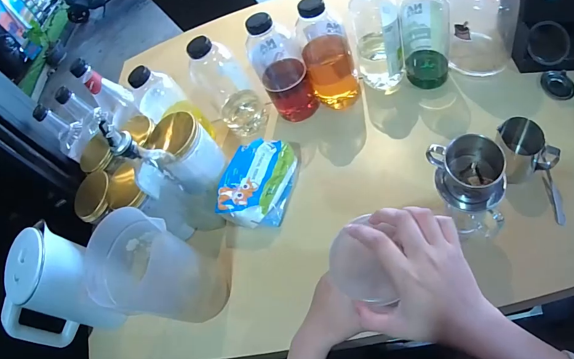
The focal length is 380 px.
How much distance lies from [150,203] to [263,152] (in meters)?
0.20

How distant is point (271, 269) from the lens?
611 millimetres

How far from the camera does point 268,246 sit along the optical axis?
63.0cm

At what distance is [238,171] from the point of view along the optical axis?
634mm

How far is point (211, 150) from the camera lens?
24.69 inches

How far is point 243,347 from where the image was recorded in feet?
1.88

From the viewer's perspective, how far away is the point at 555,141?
531 millimetres

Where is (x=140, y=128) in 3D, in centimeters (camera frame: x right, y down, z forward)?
(-26.0, -9.6, 63.3)

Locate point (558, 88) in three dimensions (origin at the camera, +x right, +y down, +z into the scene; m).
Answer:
(0.506, -0.202, 0.580)

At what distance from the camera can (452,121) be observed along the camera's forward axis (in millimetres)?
618

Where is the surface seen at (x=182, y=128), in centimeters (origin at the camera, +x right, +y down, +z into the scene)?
(-17.0, -8.5, 59.3)

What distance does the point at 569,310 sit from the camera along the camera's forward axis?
36.06 inches

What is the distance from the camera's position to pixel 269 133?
0.73 m

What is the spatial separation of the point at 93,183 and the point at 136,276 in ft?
0.61
